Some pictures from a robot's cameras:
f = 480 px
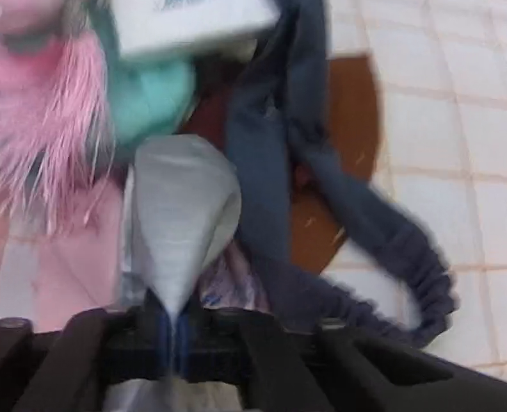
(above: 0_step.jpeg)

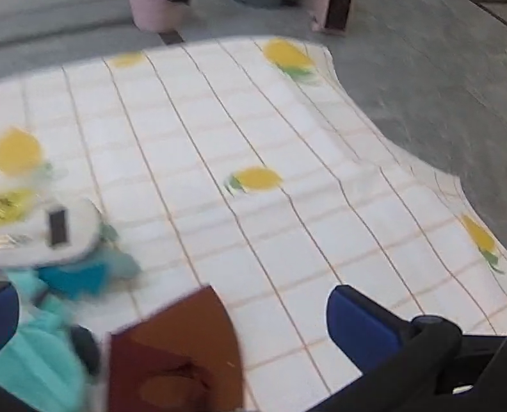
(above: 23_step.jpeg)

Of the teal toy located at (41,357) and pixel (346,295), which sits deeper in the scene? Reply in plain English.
It's the teal toy located at (41,357).
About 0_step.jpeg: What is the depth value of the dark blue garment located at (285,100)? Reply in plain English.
19.3cm from the camera.
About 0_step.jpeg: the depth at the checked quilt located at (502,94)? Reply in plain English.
It's about 25.4cm away.
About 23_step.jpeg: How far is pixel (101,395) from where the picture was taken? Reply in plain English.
Roughly 26.6cm from the viewpoint.
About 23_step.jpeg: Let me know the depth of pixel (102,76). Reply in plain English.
Estimated at 47.6cm.
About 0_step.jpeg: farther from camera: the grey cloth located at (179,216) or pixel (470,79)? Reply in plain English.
Pixel (470,79) sits farther back.
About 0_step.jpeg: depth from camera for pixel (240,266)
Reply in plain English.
That's 17.8cm.
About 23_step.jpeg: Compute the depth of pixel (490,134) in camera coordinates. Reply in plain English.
Maybe 123.0cm.
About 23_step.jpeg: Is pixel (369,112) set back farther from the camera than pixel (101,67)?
Yes
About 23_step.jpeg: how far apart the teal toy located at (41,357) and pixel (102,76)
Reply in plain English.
approx 32.3cm
